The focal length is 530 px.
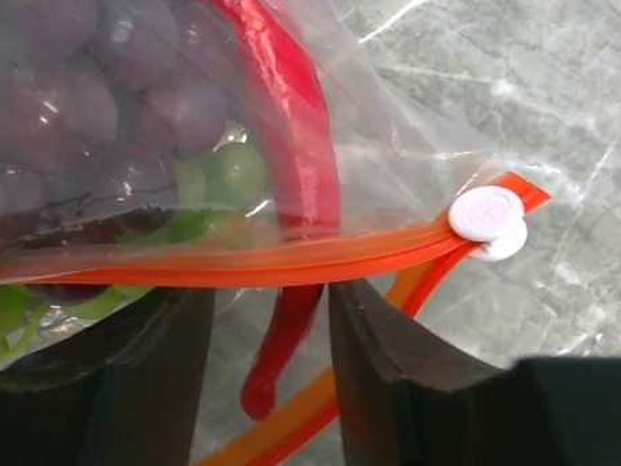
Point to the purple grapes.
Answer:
(46, 52)

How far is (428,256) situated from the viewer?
128mm

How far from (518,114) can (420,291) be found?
83 millimetres

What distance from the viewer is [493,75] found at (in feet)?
0.617

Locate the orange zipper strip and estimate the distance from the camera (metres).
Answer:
[250, 264], 0.116 metres

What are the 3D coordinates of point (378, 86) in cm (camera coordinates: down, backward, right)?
(-5.0, -17.9, 2.3)

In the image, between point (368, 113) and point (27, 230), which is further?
point (368, 113)

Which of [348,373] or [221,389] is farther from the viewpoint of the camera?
[221,389]

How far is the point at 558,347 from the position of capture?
19.2cm

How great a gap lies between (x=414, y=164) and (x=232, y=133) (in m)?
0.077

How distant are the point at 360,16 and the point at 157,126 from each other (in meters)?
0.100

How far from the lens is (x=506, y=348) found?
0.617ft

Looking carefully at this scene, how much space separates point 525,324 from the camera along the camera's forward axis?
0.189 meters

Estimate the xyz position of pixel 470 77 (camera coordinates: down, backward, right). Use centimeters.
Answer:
(-5.5, -18.6, 5.6)

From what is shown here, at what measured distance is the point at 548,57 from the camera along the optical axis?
0.192 meters

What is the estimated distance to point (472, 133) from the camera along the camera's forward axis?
0.186 meters

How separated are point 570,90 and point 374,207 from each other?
89 millimetres

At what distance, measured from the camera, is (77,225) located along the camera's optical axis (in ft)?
0.326
